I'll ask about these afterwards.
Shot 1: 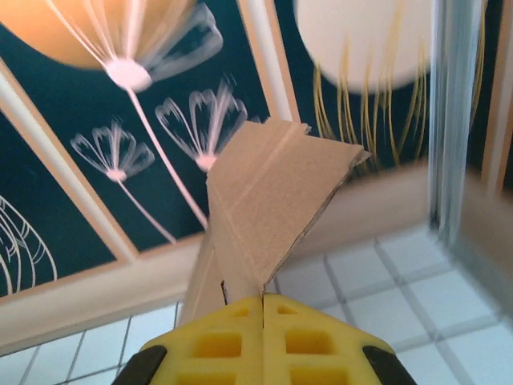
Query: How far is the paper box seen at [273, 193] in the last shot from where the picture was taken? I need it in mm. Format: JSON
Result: {"estimate_mm": 133}
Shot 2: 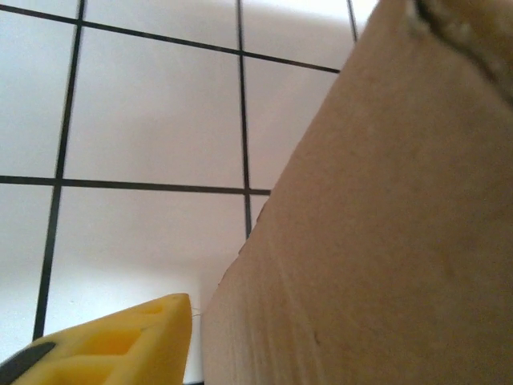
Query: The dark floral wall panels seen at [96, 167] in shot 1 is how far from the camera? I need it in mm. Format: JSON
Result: {"estimate_mm": 493}
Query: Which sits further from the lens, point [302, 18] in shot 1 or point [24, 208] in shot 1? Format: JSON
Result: {"estimate": "point [24, 208] in shot 1"}
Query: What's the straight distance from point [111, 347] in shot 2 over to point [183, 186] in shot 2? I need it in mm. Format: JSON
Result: {"estimate_mm": 114}
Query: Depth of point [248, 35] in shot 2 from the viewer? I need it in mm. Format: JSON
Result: {"estimate_mm": 225}
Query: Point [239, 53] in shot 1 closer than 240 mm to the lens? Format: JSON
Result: {"estimate": false}
